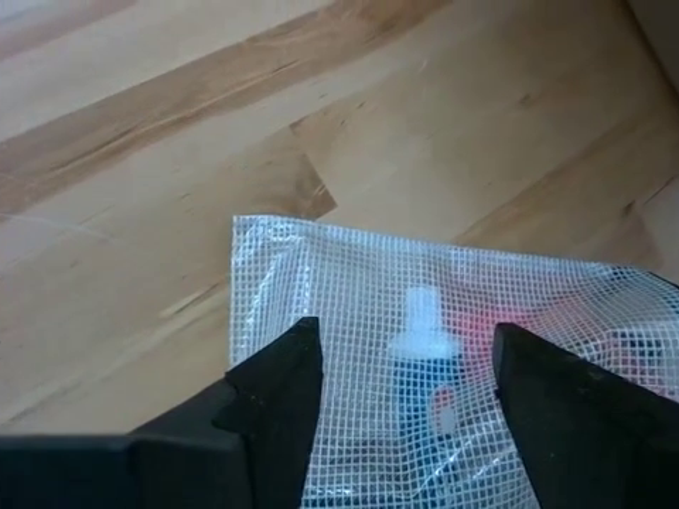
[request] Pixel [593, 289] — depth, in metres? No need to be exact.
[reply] 0.20 metres
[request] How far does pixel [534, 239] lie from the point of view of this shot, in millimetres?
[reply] 257 millimetres
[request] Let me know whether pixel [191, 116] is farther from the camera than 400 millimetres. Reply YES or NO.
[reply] NO
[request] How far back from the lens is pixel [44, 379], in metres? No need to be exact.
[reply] 0.19 metres
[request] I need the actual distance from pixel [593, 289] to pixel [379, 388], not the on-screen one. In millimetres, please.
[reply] 109 millimetres
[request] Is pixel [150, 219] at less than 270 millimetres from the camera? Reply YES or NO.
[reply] YES
